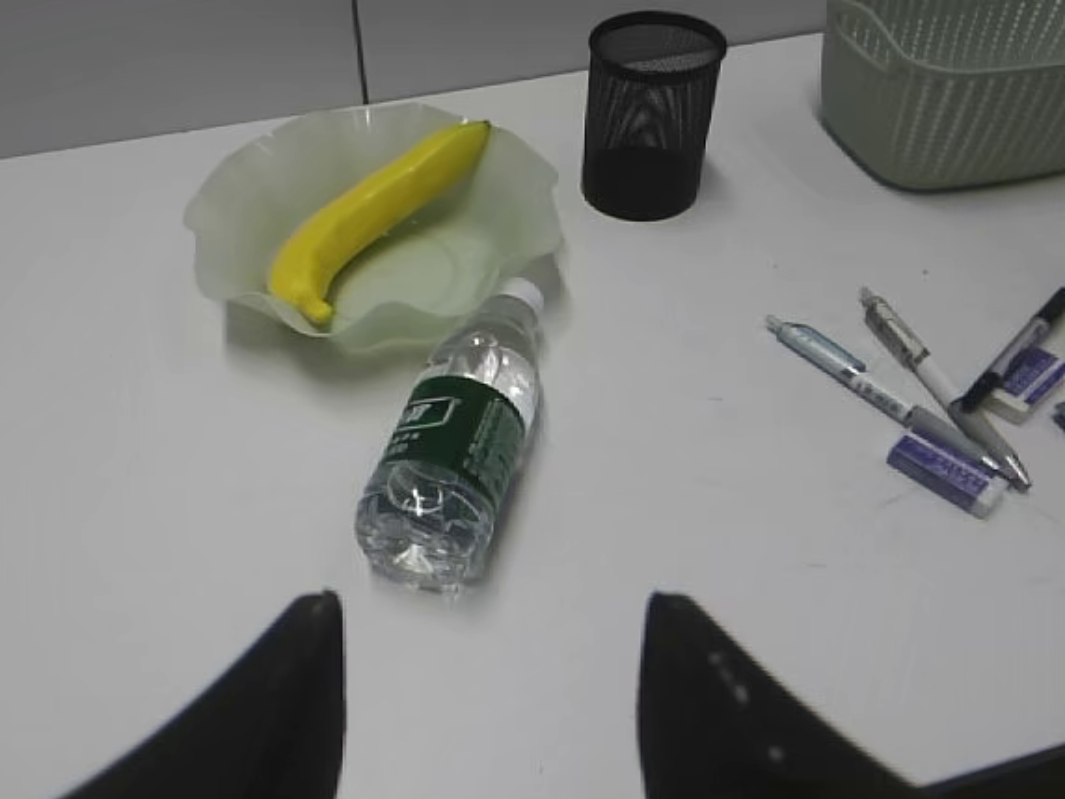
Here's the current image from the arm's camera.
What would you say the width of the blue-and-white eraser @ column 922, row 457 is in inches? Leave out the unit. 0.9
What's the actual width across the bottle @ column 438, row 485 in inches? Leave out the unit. 2.3
